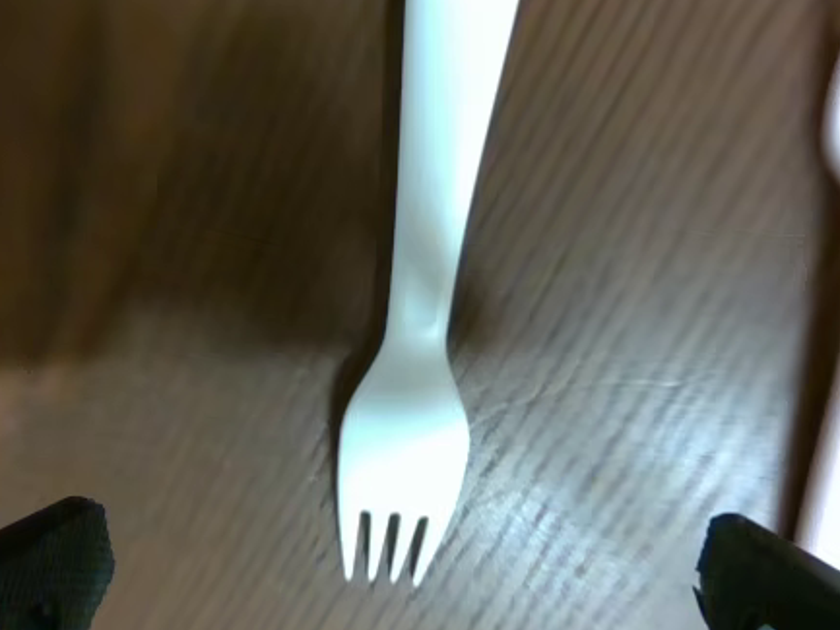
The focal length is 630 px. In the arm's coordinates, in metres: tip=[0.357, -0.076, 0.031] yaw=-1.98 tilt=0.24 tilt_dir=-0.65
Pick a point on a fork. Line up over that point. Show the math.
Fork: pixel (402, 456)
Spot straight below the gripper: (390, 465)
Offset right in the picture ≈ 0.002 m
Offset up in the picture ≈ 0.002 m
Picture right, in the arm's axes = (cos(yaw), sin(yaw)) = (cos(-1.98), sin(-1.98)) = (-0.398, -0.917)
Picture up, in the arm's axes = (-sin(yaw), cos(yaw)) = (0.917, -0.398)
Move = offset right × picture right + offset up × picture up = 0.002 × (-0.398, -0.917) + 0.002 × (0.917, -0.398) = (0.001, -0.003) m
Target = tip + move = (0.357, -0.076) + (0.001, -0.003) = (0.358, -0.079) m
Distance to move = √(0.001² + (-0.003)²) = 0.003 m
Lined up before moving (within 0.02 m)? 0.003 < 0.02, so yes
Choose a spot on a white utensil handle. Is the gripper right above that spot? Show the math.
White utensil handle: pixel (447, 109)
Spot straight below the gripper: (390, 465)
Offset right in the picture ≈ 0.011 m
Offset up in the picture ≈ 0.070 m
Picture right, in the arm's axes = (cos(yaw), sin(yaw)) = (cos(-1.98), sin(-1.98)) = (-0.398, -0.917)
Picture up, in the arm's axes = (-sin(yaw), cos(yaw)) = (0.917, -0.398)
Move = offset right × picture right + offset up × picture up = 0.011 × (-0.398, -0.917) + 0.070 × (0.917, -0.398) = (0.060, -0.038) m
Target = tip + move = (0.357, -0.076) + (0.060, -0.038) = (0.417, -0.114) m
Distance to move = √(0.060² + (-0.038)²) = 0.071 m
Lined up (within 0.02 m)? 0.071 ≥ 0.02, so no
